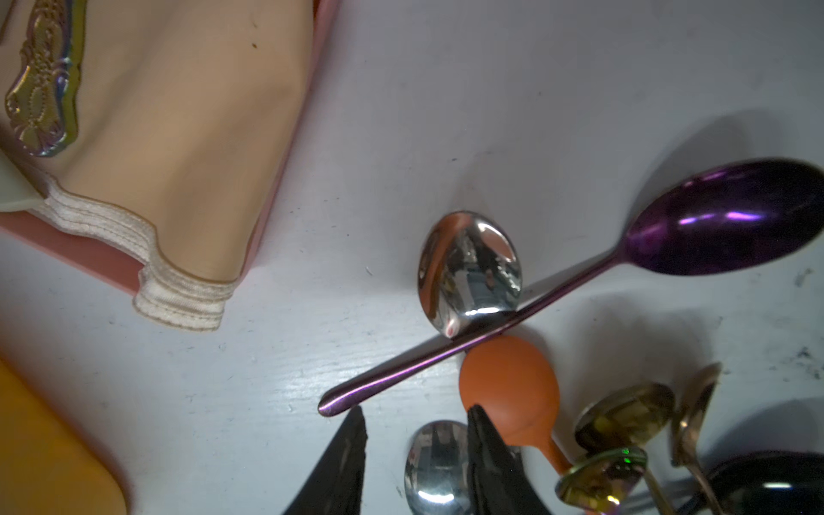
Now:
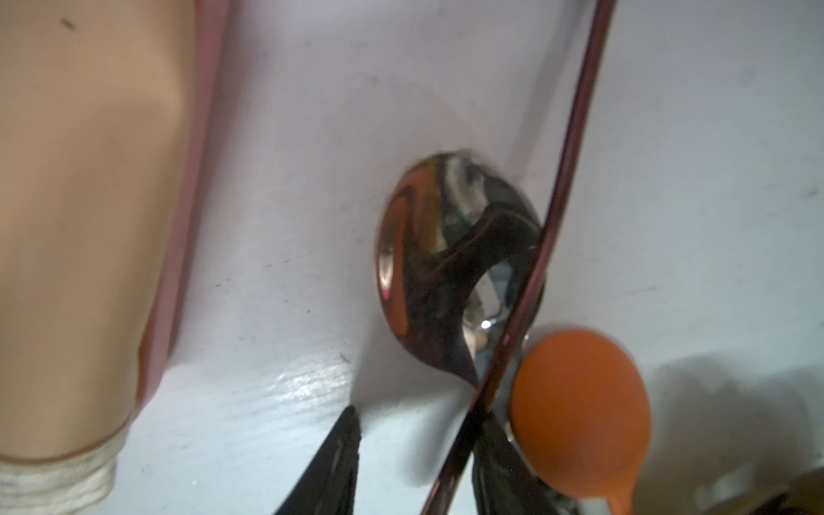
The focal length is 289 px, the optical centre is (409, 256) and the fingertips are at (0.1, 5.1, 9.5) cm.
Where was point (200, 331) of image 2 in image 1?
[275, 243]
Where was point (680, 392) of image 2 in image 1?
[604, 319]
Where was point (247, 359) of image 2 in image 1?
[303, 268]
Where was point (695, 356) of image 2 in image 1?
[614, 294]
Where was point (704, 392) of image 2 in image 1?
[621, 326]
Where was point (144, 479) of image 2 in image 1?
[219, 353]
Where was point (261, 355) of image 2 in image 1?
[312, 265]
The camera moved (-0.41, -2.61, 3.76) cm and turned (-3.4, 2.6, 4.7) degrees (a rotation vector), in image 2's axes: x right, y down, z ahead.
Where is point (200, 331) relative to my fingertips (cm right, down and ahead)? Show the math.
Match in image 1: (275, 243)
Lens distortion: small
Without the rotation = (275, 243) rotated by (3.4, -2.6, -4.7) degrees = (257, 237)
Shift in y = 237 - 331 = -94 px
Pixels from centre = 237 - 256 = -19 px
Depth = (focal length * move down - pixels from centre * move ahead) / shift = (289 * (-2.61) - (-19) * 3.76) / (-94) = (-754.29 - (-71.44)) / (-94) = -682.85 / (-94) = 7.3 cm
Right of the camera = (x - centre x) * depth / focal length = (200 - 409) * 7.3 / 289 = -5.3 cm
Down from the camera = (y - centre y) * depth / focal length = (331 - 256) * 7.3 / 289 = 1.9 cm
Offset = (right, down, depth) - fingertips = (-5.3, 1.9, 7.3) - (0.1, 5.1, 9.5) = (-5.4, -3.2, -2.2) cm
Between the fingers? no
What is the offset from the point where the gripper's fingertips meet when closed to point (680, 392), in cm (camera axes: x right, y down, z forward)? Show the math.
Match in image 1: (604, 319)
Lens distortion: small
Without the rotation = (604, 319) rotated by (3.4, -2.6, -4.7) degrees = (587, 285)
Shift in y = 285 - 392 = -107 px
Pixels from centre = 285 - 256 = 29 px
Depth = (focal length * move down - pixels from centre * move ahead) / shift = (289 * (-2.61) - 29 * 3.76) / (-107) = (-754.29 - 109.04) / (-107) = -863.33 / (-107) = 8.1 cm
Right of the camera ≈ 7.6 cm
Down from the camera ≈ 3.6 cm
Offset = (right, down, depth) - fingertips = (7.6, 3.6, 8.1) - (0.1, 5.1, 9.5) = (7.5, -1.5, -1.4) cm
Between the fingers? no
